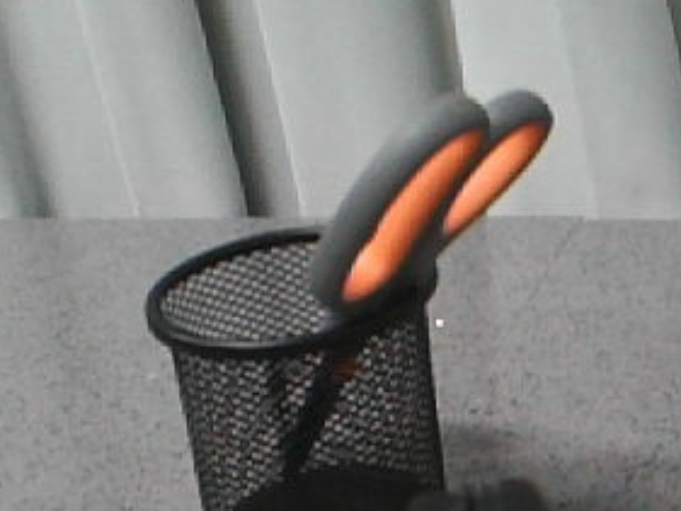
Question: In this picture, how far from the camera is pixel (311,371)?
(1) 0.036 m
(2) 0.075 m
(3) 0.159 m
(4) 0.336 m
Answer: 4

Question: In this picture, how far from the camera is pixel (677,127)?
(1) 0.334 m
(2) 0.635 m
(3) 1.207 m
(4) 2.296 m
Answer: 2

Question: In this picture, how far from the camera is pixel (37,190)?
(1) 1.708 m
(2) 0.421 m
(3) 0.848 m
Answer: 3

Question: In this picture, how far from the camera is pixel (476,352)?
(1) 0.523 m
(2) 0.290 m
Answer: 1

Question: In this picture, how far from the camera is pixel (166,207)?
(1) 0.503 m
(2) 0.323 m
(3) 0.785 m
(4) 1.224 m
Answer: 3

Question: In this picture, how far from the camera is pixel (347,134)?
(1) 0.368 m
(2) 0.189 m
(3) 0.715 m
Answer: 3

